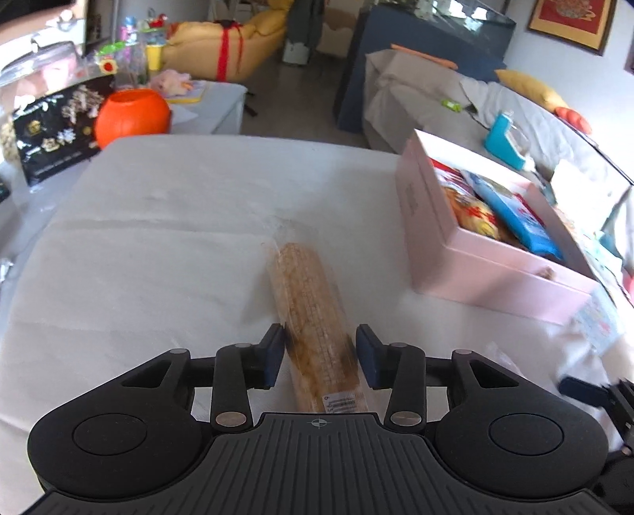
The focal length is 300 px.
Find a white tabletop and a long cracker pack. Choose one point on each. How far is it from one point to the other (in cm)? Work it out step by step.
White tabletop: at (158, 246), depth ≈ 20.0 cm
Long cracker pack: at (312, 317), depth ≈ 14.1 cm
Difference across the image ≈ 12.3 cm
Depth difference = 20.0 − 14.1 = 5.9 cm
Distance = √(difference across the image² + depth difference²) = √(12.3² + 5.9²) = 13.6 cm
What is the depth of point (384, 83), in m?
1.351
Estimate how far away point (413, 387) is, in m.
0.073
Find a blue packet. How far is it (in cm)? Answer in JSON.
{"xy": [519, 218], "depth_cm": 24.7}
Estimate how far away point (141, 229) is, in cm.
20.7
